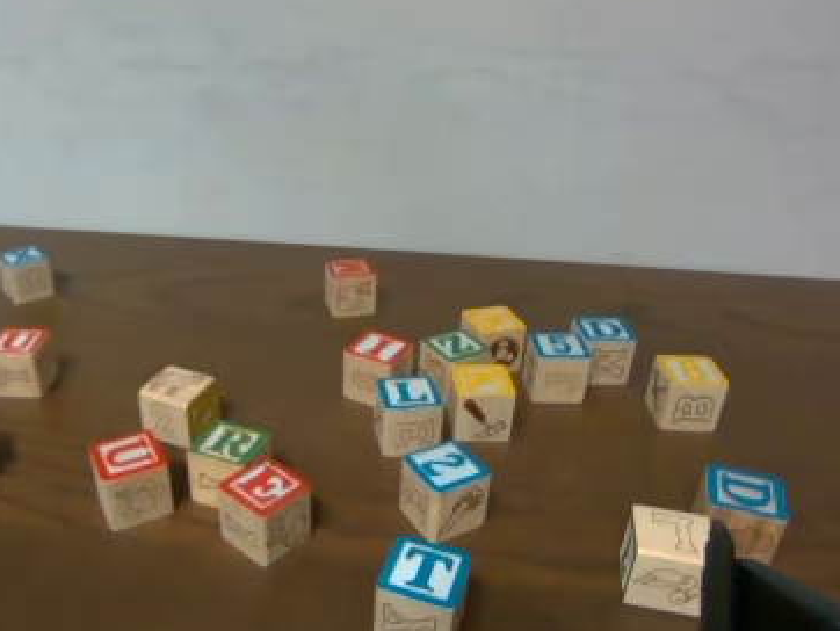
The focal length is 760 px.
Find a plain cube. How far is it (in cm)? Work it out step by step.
Pixel: (664, 560)
Edge pixels: (656, 608), (669, 511)
Span in pixels = √((669 - 656)² + (608 - 511)²) = 98 px
Actual span ≈ 3.9 cm
Depth = focal length · actual span / span in pixels = 760 · 3.9 / 98 = 30.2 cm
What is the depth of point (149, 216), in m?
0.65
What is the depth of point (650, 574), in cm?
29.7
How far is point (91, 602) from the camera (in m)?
0.31
